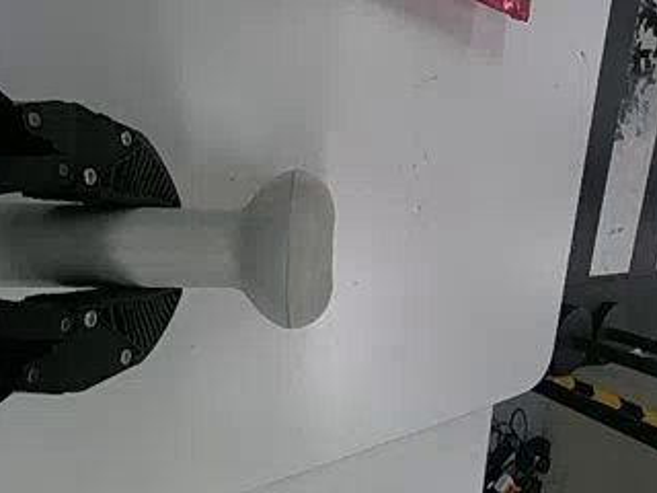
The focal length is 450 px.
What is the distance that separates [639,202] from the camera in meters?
2.218

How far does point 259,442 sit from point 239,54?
8.90 inches

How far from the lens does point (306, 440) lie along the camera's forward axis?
29.8 centimetres

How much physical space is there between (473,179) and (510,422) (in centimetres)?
187.4

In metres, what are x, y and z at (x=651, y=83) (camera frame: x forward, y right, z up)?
(2.060, 1.489, 0.754)

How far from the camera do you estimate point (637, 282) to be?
2.390m

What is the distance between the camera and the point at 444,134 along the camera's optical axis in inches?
12.42

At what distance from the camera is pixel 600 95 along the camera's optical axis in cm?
183.4

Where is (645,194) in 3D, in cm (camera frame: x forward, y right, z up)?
(223.7, 158.3, 26.2)

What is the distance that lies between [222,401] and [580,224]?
6.701 feet

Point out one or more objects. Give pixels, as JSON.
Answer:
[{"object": "pale grey plastic pistol-shaped scanner", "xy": [290, 247]}]

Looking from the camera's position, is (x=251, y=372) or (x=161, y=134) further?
(x=251, y=372)

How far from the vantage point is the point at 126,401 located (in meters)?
0.225

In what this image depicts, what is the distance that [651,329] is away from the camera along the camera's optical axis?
2625 millimetres

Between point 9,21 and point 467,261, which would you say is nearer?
point 9,21

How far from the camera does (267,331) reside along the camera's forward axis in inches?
10.40

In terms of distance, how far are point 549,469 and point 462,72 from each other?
2.253 metres

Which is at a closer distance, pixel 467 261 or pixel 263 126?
pixel 263 126
